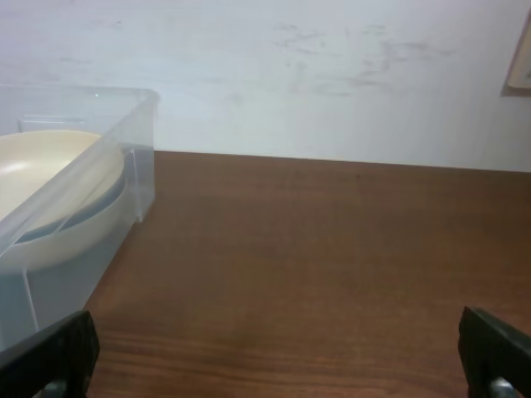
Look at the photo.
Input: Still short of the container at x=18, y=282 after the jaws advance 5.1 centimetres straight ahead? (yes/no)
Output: yes
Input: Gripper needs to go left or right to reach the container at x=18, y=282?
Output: left
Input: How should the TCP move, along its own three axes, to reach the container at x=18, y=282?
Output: 15.4 centimetres to the left, then 6.6 centimetres down, then 10.4 centimetres forward
